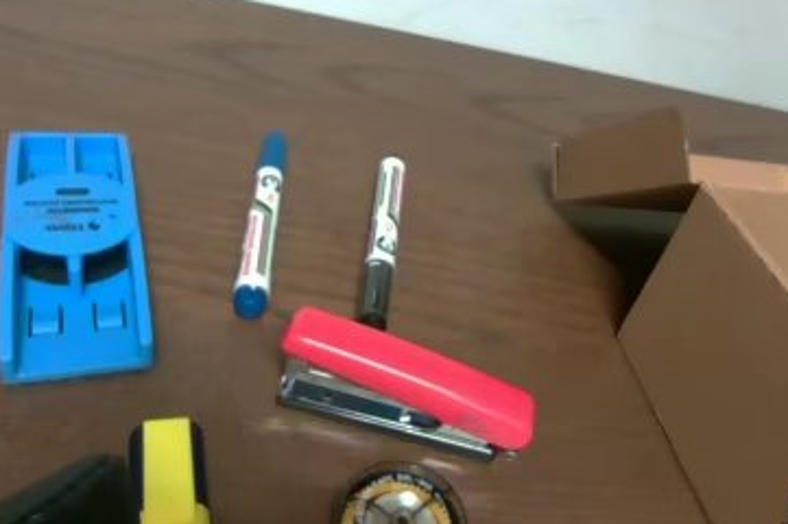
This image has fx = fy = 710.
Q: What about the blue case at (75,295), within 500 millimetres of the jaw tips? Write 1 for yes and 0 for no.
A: 1
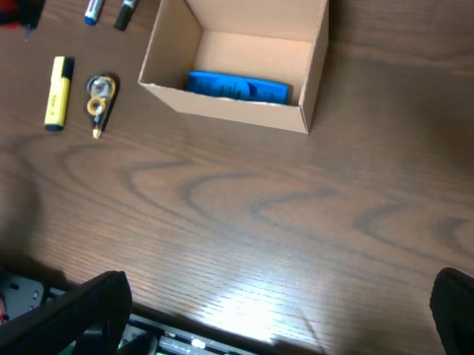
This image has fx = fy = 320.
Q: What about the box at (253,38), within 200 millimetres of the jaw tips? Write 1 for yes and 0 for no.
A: 0
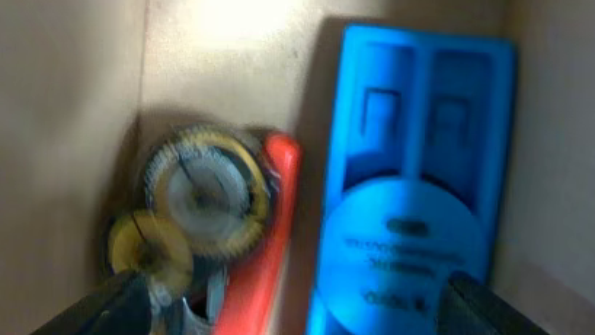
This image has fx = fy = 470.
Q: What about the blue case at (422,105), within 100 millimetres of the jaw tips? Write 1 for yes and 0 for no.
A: 1
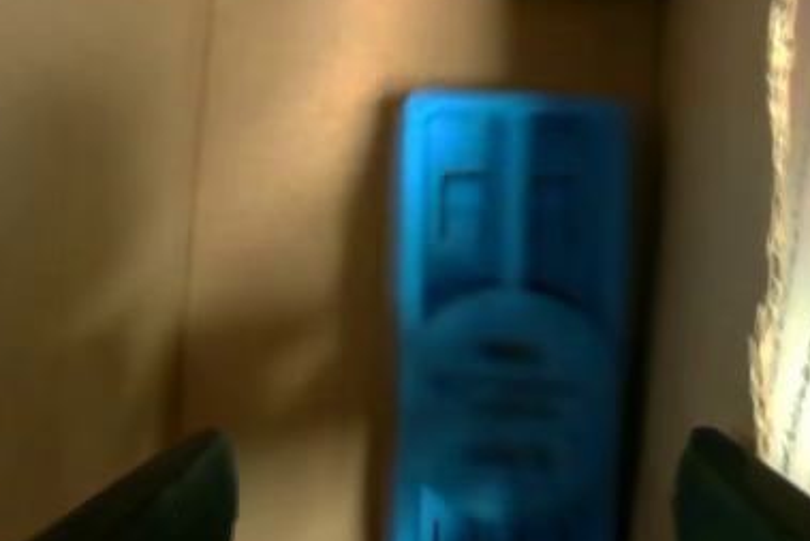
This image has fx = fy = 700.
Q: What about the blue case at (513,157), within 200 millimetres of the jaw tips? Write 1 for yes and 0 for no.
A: 1
